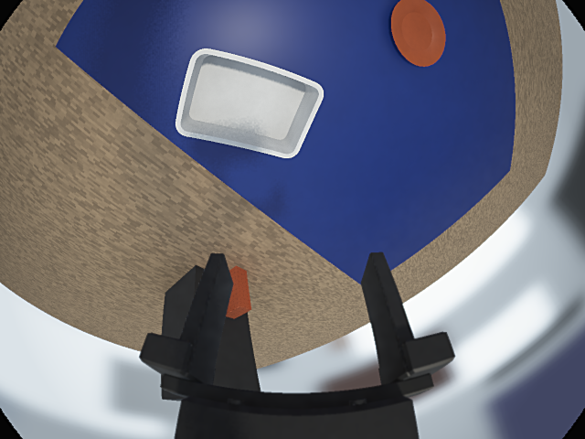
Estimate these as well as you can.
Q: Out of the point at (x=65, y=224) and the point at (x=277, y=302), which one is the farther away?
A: It would be the point at (x=277, y=302).
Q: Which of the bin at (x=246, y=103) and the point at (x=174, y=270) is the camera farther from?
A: My answer is the point at (x=174, y=270).
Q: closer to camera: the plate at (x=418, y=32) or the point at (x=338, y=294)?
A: It's the plate at (x=418, y=32).
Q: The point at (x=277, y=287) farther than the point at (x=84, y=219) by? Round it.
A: By about 104 centimeters.
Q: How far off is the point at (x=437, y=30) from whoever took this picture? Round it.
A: 26 centimeters, roughly.
